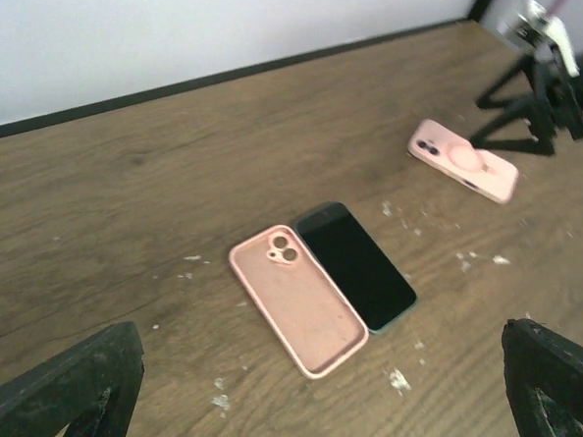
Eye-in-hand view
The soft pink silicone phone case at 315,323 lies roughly 29.3 centimeters from the fingertips.
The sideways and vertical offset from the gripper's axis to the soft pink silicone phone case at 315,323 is 0.3 centimeters to the left and 19.2 centimeters down.
